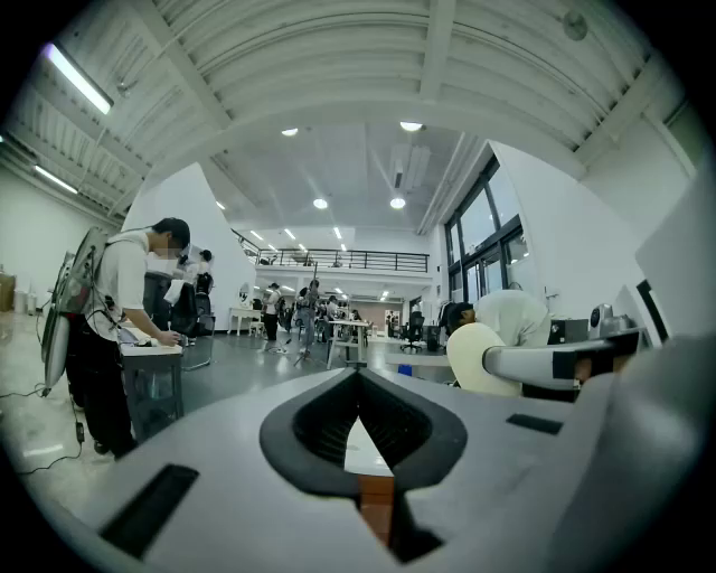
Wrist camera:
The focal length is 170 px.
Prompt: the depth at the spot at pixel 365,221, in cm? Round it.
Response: Roughly 736 centimeters from the viewpoint.

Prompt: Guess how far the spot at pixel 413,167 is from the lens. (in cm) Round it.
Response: 443 centimeters.

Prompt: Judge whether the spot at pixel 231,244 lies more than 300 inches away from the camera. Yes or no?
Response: no

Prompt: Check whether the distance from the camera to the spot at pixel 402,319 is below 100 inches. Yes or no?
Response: no

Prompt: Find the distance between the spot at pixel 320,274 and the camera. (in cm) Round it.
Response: 703 centimeters or so.

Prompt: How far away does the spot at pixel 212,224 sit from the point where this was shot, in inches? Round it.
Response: Estimated at 123 inches.

